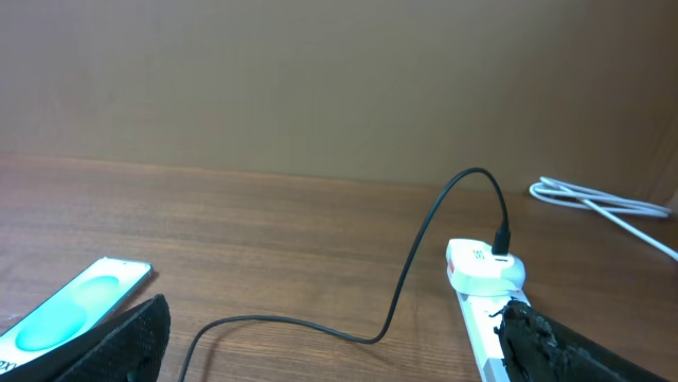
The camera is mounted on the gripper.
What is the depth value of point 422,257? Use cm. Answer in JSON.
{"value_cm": 43.5}
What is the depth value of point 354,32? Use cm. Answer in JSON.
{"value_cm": 53.5}
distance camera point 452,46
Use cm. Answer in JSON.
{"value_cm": 53.3}
